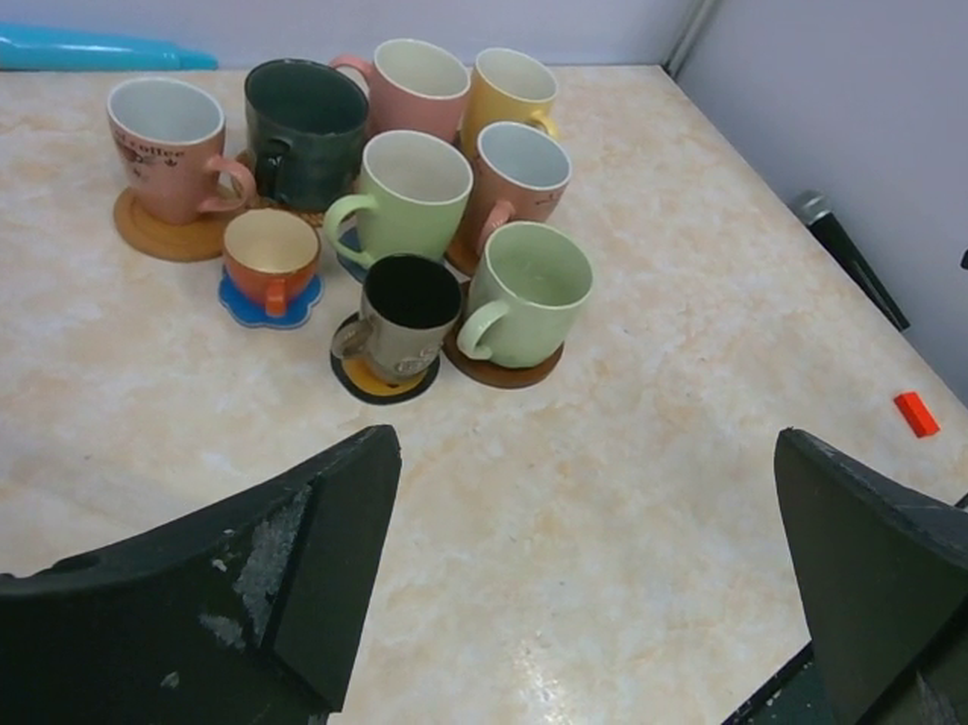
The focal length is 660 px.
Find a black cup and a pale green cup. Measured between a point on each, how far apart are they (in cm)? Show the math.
Black cup: pixel (304, 103), depth ≈ 52.2 cm
Pale green cup: pixel (407, 225), depth ≈ 48.4 cm
Offset across the image ≈ 14.1 cm
Depth offset = 52.2 − 48.4 = 3.8 cm
Distance = √(offset across the image² + depth offset²) = √(14.1² + 3.8²) = 14.6 cm
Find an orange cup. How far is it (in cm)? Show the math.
Pixel: (269, 240)
Edges: (229, 223), (307, 284)
Span in the image = √((307 − 229)² + (284 − 223)²) = 99 px
Actual span ≈ 6.6 cm
Depth = focal length × actual span / span in the image = 660 × 6.6 / 99 = 44.0 cm
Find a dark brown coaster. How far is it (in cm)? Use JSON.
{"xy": [501, 376], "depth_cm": 52.9}
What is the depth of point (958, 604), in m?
0.075
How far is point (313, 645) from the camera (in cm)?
10.4
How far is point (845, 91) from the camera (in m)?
0.842
